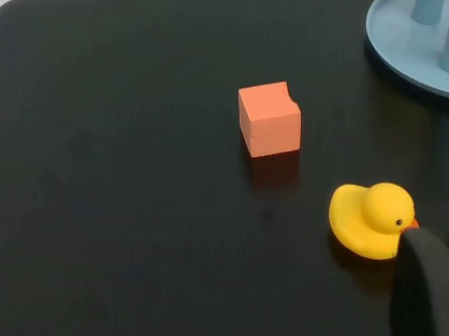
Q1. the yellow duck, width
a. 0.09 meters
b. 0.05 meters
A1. b. 0.05 meters

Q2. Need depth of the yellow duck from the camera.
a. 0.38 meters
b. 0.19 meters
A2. a. 0.38 meters

